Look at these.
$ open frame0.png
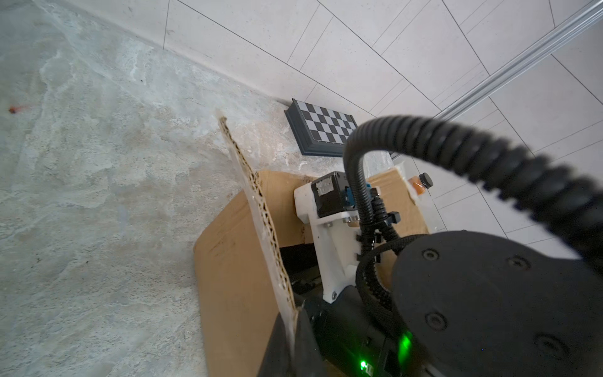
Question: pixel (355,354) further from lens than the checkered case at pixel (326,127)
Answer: No

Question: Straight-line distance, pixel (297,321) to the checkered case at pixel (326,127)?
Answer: 0.507m

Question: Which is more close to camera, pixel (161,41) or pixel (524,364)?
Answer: Pixel (524,364)

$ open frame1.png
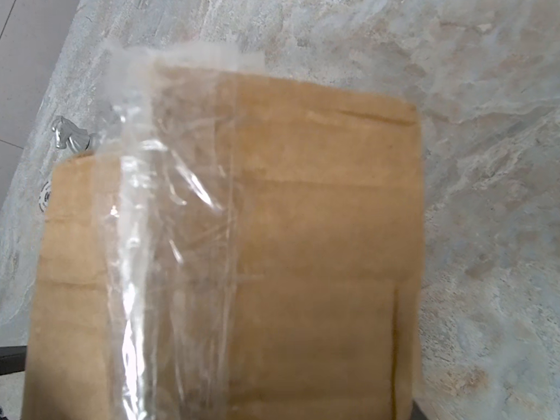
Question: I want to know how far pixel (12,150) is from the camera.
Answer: 0.539m

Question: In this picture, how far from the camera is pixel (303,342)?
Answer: 0.074m

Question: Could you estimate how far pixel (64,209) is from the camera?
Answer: 0.121m

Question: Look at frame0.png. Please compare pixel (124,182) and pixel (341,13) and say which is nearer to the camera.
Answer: Pixel (124,182)

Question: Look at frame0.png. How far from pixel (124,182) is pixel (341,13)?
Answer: 0.477m

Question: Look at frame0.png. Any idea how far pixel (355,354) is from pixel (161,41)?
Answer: 0.549m

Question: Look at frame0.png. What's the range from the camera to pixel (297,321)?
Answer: 0.082m

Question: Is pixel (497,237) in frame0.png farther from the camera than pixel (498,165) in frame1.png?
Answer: No

